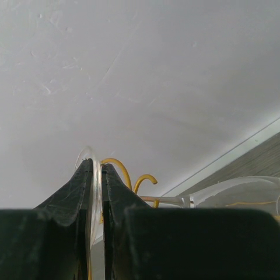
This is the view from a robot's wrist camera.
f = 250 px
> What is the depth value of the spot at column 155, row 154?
Roughly 48.8 cm.
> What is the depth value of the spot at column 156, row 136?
Roughly 44.3 cm.
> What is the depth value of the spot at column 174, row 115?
Roughly 41.4 cm.
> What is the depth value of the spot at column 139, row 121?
Roughly 40.3 cm.
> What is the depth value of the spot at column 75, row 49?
Roughly 27.9 cm.
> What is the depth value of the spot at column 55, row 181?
Roughly 47.6 cm.
